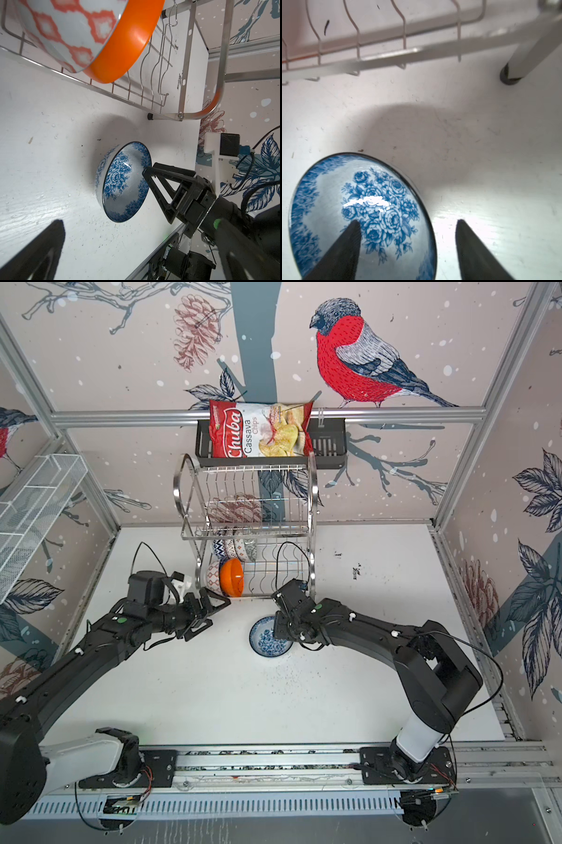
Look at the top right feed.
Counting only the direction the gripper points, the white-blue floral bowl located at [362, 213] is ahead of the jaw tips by 4.9 centimeters.
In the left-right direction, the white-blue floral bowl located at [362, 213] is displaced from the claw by 4.5 centimeters to the left.
